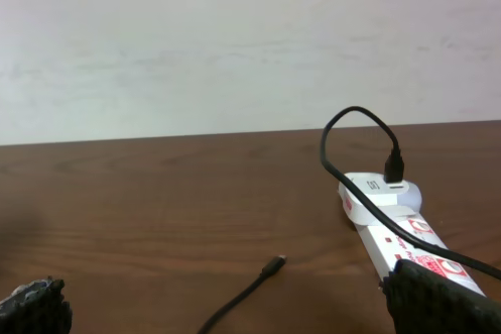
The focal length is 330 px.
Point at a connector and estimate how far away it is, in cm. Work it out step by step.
Position in the image: (394, 164)
Opposite edges: (394, 148), (394, 182)
Size in pixels = 182 − 148 = 34 px
Physical size ≈ 3.3 cm
Distance = focal length × physical size ÷ size in pixels = 330 × 3.3 ÷ 34 = 32.0 cm
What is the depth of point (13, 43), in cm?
56.2
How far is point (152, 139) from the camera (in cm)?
61.4
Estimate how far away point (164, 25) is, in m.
0.528
